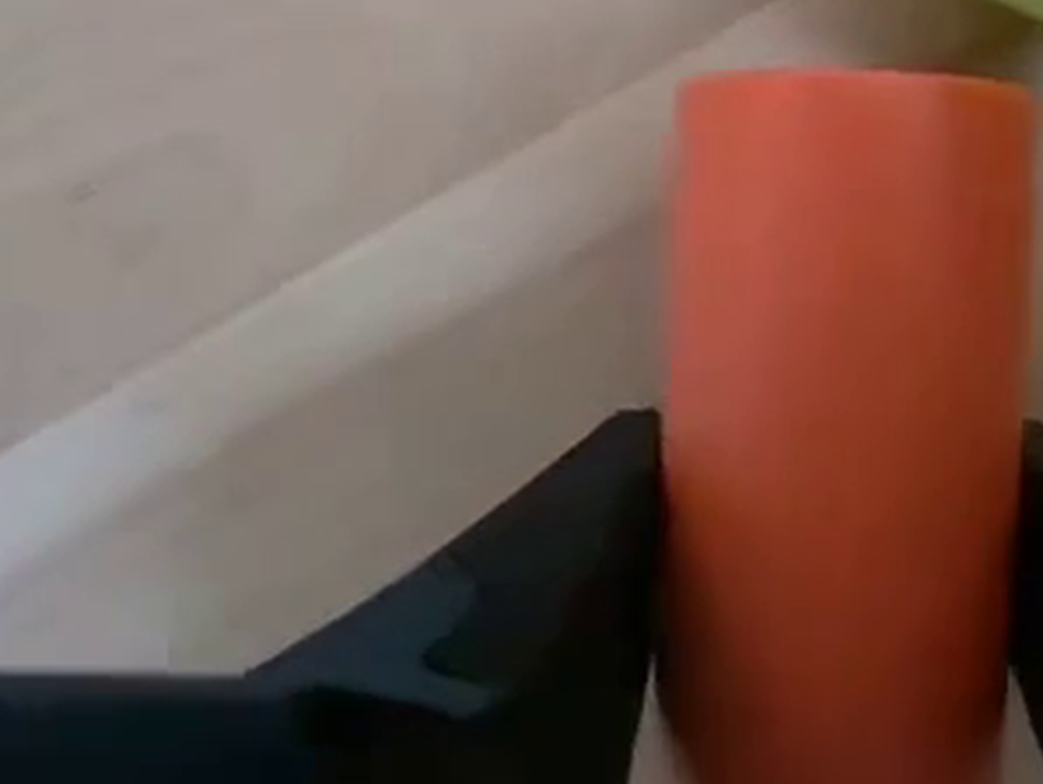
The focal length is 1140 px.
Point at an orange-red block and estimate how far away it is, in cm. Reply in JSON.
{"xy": [845, 453], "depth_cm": 8.1}
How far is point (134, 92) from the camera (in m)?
0.10
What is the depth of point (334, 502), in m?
0.11
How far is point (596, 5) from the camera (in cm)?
10.6
